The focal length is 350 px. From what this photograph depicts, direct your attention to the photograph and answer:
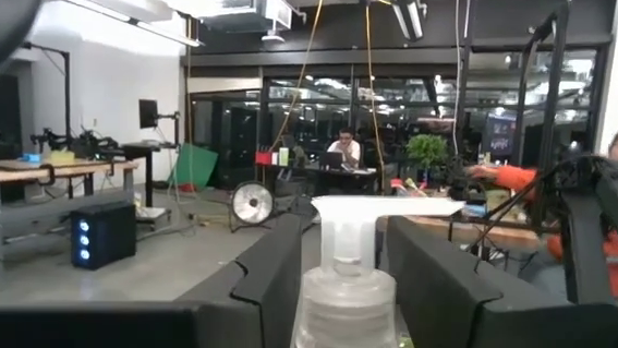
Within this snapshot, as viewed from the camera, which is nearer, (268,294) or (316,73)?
(268,294)

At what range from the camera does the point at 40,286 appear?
2.605m

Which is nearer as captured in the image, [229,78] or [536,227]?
[536,227]

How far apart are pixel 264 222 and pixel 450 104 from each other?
266.3cm

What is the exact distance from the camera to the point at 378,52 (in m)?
4.485

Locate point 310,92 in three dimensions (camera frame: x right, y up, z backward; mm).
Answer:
(15, 1116, -4815)

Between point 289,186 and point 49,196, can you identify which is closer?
point 49,196

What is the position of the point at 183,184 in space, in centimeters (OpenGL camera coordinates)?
(-192.4, -16.6, -543.6)

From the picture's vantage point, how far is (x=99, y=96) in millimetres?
4044

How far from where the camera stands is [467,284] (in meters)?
0.062

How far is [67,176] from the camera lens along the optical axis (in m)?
2.843

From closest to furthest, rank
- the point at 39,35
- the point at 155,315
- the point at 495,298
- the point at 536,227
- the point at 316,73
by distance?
the point at 155,315, the point at 495,298, the point at 536,227, the point at 39,35, the point at 316,73

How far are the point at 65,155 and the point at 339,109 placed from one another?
3082mm

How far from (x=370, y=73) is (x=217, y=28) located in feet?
7.755

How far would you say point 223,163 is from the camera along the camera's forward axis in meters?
5.346

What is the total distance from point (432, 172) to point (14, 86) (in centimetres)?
402.7

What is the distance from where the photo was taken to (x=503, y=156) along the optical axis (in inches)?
113.59

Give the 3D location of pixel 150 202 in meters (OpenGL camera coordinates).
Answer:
(-1.942, -0.347, -4.348)

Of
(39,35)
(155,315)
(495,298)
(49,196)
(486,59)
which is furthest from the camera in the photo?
(486,59)

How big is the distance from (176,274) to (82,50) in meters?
2.744

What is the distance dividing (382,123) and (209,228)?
2483 millimetres

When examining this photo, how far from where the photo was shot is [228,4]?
4.169 metres

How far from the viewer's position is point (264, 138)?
16.512ft
